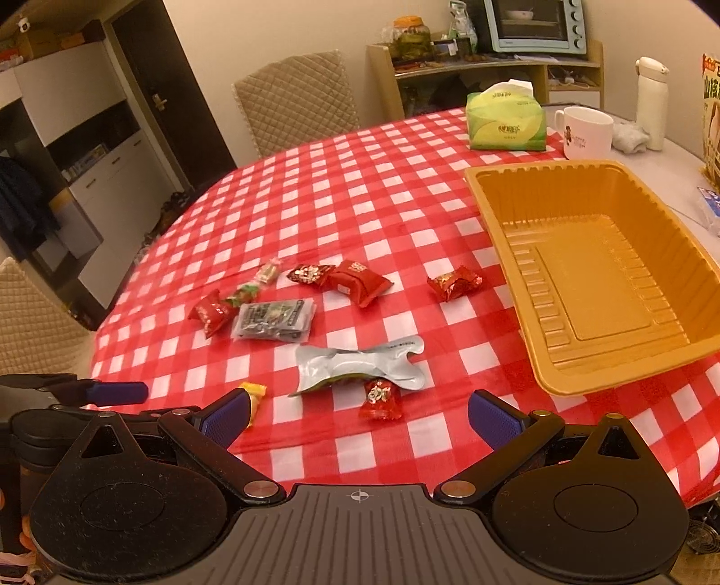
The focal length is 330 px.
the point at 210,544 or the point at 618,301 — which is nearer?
the point at 210,544

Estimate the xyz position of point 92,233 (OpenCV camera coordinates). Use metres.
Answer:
(-1.830, -0.532, 1.727)

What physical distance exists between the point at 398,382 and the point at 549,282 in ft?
0.585

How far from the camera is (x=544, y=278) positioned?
291 mm

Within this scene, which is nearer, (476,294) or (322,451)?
(322,451)

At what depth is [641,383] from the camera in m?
0.197

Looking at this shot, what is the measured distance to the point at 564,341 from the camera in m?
0.244

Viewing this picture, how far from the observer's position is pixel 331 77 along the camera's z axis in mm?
1041

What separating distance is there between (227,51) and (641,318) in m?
1.587

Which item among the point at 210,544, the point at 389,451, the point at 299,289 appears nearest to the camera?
the point at 210,544

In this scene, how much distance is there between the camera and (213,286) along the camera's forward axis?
418 mm

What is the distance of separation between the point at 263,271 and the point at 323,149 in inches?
15.63

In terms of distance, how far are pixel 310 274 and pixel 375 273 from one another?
2.91 inches

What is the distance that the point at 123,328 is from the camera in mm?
423

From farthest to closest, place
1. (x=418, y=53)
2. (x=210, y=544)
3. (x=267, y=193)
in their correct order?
1. (x=418, y=53)
2. (x=267, y=193)
3. (x=210, y=544)

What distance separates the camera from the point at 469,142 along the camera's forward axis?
526 millimetres

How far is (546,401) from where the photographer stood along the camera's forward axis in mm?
218

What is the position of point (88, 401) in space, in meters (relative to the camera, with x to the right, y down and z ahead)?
(-0.202, 0.067, 0.185)

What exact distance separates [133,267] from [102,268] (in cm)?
29.2

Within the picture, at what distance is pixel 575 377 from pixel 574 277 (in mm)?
165

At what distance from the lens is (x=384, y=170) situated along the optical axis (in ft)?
1.697

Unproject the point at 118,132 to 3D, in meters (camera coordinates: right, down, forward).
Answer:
(-2.134, -1.590, 2.095)
